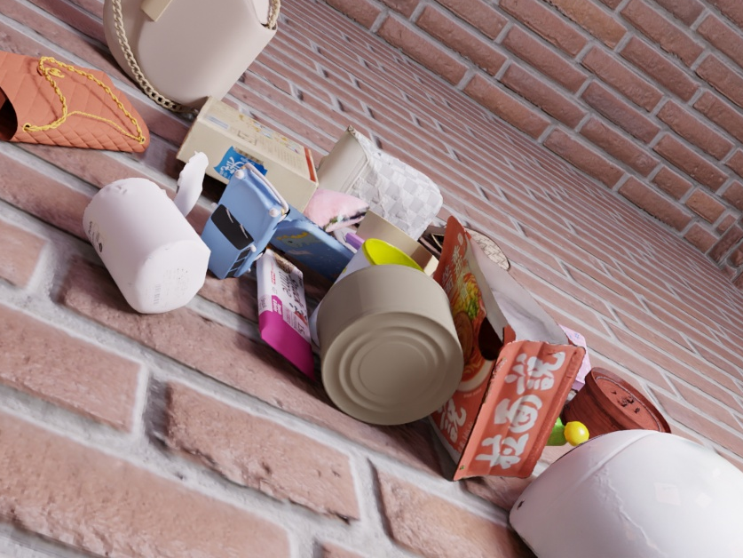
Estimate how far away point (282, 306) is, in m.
0.789
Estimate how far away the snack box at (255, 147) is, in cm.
98.2
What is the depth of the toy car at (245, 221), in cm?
74.9
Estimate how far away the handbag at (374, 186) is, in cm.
114.7
